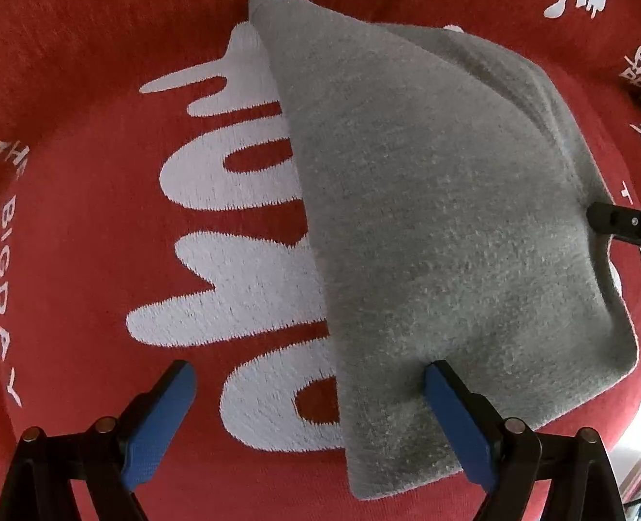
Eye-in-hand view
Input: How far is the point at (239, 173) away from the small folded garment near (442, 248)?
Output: 11.8 centimetres.
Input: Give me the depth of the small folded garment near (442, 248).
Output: 11.9 centimetres.
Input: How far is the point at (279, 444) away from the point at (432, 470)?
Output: 7.6 centimetres.
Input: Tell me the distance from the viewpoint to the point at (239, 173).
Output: 16.5 centimetres.
